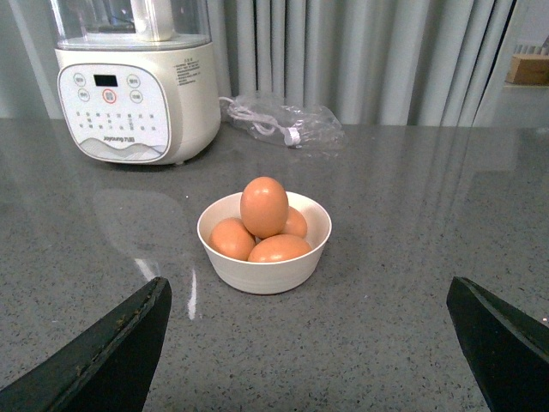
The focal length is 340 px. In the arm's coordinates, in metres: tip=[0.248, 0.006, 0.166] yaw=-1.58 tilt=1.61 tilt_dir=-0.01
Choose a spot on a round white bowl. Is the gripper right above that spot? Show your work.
Round white bowl: at (265, 271)
Going straight down, the gripper lands: below the image
Error right in the image ≈ -0.018 m
Error up in the image ≈ 0.133 m
Image right, in the arm's axes = (cos(yaw), sin(yaw)) = (cos(-1.58), sin(-1.58)) = (-0.009, -1.000)
Image up, in the arm's axes = (-sin(yaw), cos(yaw)) = (1.000, -0.009)
Move = error right × image right + error up × image up = -0.018 × (-0.009, -1.000) + 0.133 × (1.000, -0.009) = (0.133, 0.017) m
Goal = tip + move = (0.248, 0.006) + (0.133, 0.017) = (0.381, 0.023) m
Length of the move = √(0.133² + 0.017²) = 0.134 m
Lined up (within 0.02 m)? 0.134 ≥ 0.02, so no
